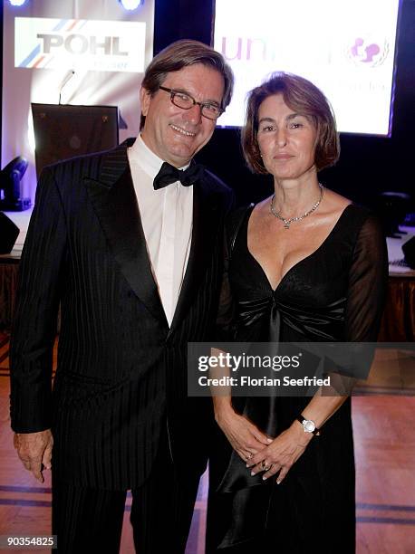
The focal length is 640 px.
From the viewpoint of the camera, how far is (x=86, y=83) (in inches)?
318

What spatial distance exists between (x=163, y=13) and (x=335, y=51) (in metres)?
2.15

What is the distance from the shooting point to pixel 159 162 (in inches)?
68.7

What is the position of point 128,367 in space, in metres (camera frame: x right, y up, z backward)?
(-0.20, -0.24, -1.65)

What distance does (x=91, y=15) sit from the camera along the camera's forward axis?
7875 mm

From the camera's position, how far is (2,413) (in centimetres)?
375

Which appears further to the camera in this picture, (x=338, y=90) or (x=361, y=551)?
(x=338, y=90)

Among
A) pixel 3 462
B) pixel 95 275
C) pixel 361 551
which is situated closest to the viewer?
pixel 95 275

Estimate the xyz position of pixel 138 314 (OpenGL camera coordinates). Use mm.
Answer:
(-175, -95, -1614)

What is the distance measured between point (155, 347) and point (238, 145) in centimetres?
689

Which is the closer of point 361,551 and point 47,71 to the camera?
point 361,551

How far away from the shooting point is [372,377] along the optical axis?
459 cm

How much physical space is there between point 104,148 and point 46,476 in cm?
447

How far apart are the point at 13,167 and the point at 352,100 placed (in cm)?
420

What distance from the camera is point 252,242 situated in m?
1.82

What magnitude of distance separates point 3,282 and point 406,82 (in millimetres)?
5702

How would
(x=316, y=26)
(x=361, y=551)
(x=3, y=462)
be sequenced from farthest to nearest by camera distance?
(x=316, y=26), (x=3, y=462), (x=361, y=551)

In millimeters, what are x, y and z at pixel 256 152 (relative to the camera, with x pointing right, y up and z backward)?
(146, 369, -1895)

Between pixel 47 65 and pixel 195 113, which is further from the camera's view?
pixel 47 65

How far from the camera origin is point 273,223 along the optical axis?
1.83 metres

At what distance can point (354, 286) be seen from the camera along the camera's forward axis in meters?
1.63

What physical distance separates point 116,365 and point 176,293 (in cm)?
24

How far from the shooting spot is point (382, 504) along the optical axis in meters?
2.90
